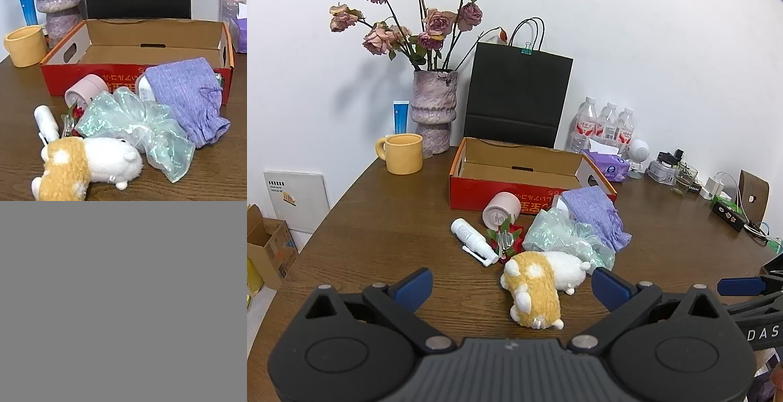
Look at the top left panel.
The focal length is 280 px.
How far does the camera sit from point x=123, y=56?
~63.7 cm.
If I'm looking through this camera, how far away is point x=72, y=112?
~40.0 cm.
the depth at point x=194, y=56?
~60.8 cm.
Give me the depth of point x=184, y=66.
~40.8 cm.
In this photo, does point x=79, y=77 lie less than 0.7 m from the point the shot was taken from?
Yes.
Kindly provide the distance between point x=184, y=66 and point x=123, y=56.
~25.1 cm.
